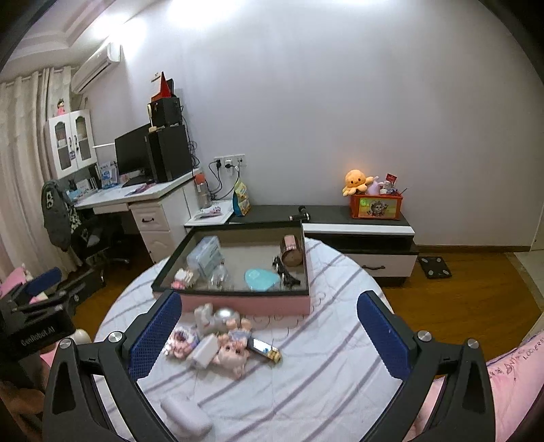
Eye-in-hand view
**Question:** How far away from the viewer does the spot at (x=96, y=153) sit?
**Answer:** Approximately 168.7cm

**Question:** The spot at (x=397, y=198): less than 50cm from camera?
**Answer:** Nope

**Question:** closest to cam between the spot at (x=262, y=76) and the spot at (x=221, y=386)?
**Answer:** The spot at (x=221, y=386)

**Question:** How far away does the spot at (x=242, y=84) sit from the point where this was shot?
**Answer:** Approximately 115.1cm

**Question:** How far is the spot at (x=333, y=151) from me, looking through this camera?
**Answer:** Approximately 126.4cm

